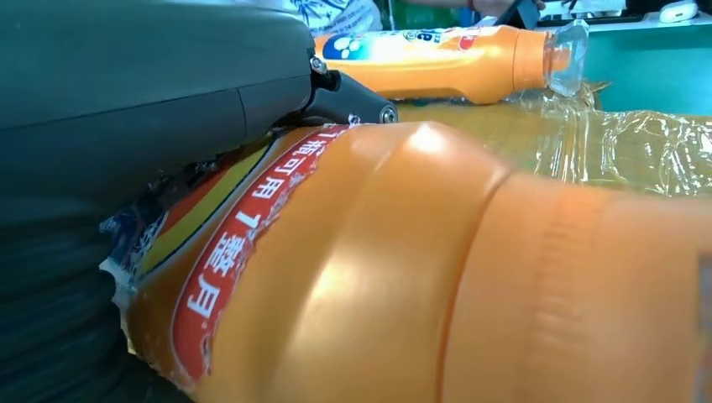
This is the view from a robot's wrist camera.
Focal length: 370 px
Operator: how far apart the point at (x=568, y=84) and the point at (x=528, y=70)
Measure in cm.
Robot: approx. 4.1 cm
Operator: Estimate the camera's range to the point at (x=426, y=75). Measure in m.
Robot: approx. 0.385 m
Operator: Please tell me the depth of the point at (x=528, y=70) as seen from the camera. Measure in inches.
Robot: approx. 13.7 in
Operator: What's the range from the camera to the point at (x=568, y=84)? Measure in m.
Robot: approx. 0.350 m
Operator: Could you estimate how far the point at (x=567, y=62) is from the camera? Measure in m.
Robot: approx. 0.340 m
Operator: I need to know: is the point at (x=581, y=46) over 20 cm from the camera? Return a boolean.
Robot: true
